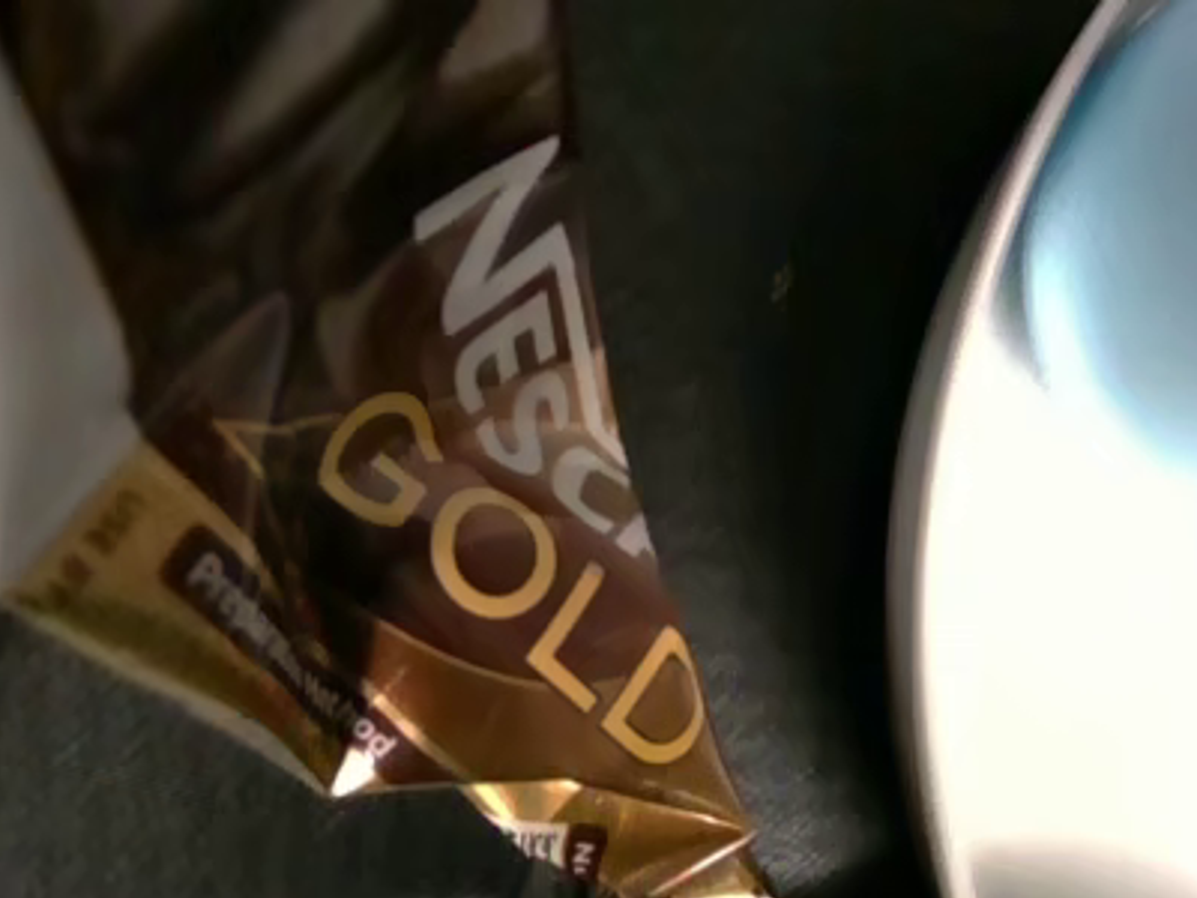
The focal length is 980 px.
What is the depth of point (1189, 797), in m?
0.123
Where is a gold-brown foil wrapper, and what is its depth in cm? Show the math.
Position in the image: (351, 564)
Edges: (62, 633), (626, 483)
Size in pixels = √((626 − 62)² + (633 − 483)²) = 584 px
Physical size ≈ 5.5 cm
Distance = focal length × physical size / size in pixels = 980 × 5.5 / 584 = 9.2 cm
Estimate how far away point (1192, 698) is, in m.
0.122
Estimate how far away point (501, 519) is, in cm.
9.4
